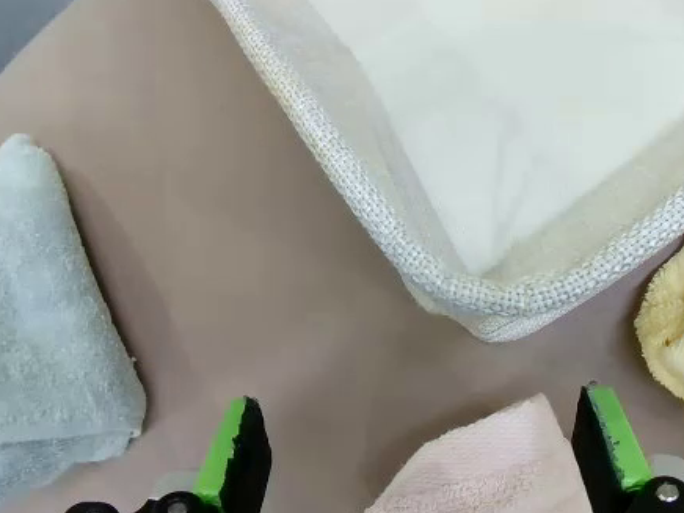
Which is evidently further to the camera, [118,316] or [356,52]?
[118,316]

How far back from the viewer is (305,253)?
0.260m

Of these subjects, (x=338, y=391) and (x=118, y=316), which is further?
(x=118, y=316)

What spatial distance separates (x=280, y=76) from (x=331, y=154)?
0.025 m

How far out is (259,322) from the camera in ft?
0.860

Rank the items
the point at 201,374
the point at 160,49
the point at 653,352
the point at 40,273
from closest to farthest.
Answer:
the point at 653,352, the point at 40,273, the point at 201,374, the point at 160,49

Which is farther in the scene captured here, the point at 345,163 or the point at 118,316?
the point at 118,316

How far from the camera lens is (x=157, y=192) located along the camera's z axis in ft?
0.930

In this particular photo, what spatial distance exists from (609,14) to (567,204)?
0.319ft

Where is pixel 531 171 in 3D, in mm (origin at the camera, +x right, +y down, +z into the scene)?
(80, -36, 232)

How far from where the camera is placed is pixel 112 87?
30.0cm

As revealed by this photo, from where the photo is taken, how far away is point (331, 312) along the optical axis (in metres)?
0.254

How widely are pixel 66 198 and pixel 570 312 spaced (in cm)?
25.7

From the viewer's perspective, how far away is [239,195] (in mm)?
271

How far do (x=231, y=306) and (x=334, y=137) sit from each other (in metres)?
0.163

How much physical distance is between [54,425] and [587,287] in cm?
20.8

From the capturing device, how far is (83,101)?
0.999 feet

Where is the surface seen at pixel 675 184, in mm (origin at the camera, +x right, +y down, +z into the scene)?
(69, -15, 104)

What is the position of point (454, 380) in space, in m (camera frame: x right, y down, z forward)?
(0.048, 0.054, 0.238)

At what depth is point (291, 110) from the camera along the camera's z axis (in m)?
0.125

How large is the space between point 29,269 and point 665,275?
0.915 feet

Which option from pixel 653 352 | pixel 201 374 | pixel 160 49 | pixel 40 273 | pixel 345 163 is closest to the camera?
pixel 345 163

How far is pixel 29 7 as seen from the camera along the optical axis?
1.544 meters
